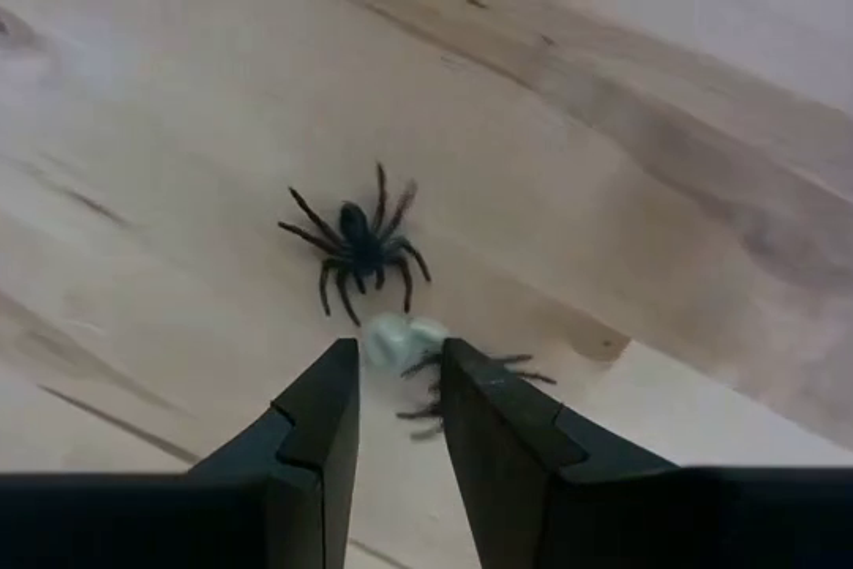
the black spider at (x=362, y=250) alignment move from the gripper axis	left 0.01 m / up 0.02 m
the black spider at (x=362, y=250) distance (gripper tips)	0.03 m
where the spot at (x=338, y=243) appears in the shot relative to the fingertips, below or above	above
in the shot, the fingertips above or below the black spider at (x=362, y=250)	below
